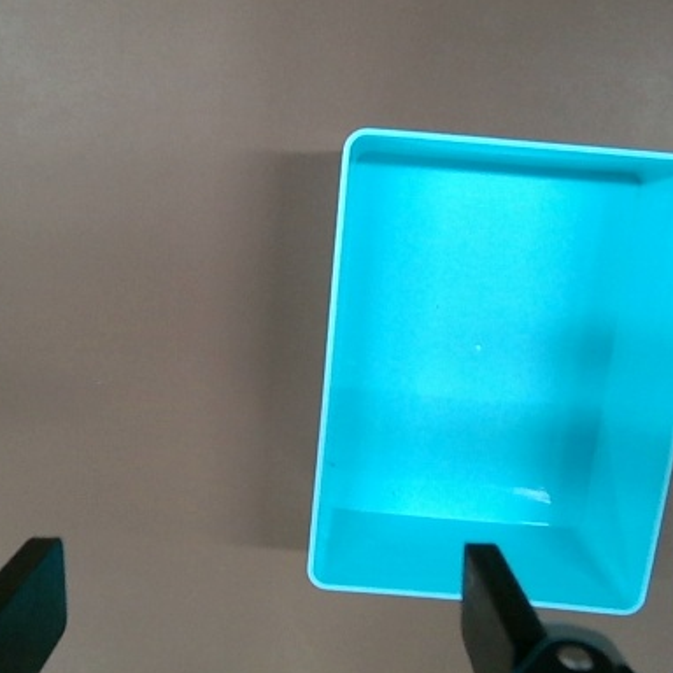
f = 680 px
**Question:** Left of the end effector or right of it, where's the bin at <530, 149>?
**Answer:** right

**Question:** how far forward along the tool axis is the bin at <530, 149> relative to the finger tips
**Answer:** 28.1 centimeters

